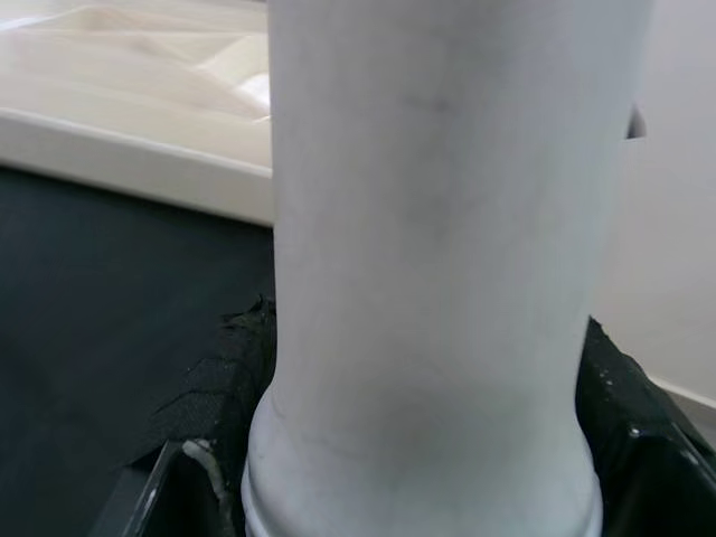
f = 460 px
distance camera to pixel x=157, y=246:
10 in
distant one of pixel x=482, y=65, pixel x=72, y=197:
pixel x=72, y=197
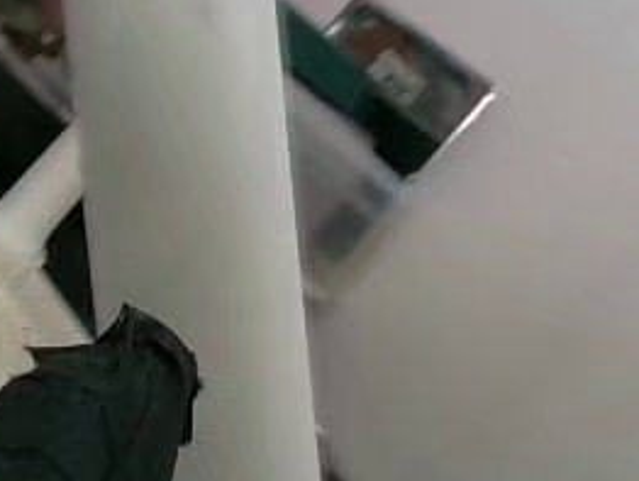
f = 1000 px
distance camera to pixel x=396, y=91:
43 in
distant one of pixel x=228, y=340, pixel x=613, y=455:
pixel x=613, y=455
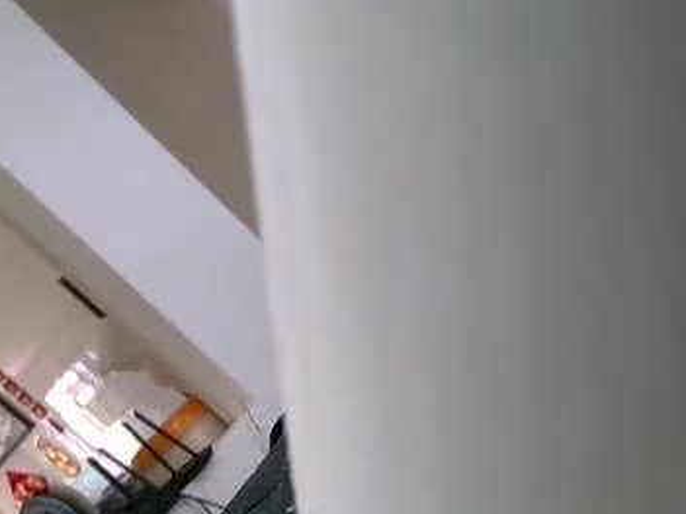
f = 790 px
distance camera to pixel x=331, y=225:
2 in
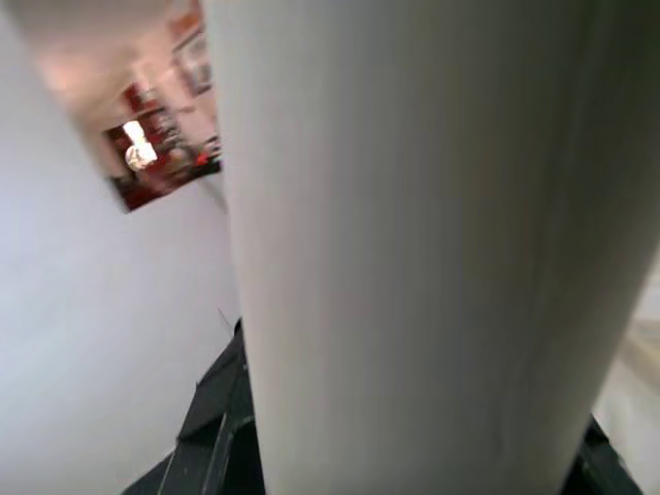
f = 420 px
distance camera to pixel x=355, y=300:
2 in
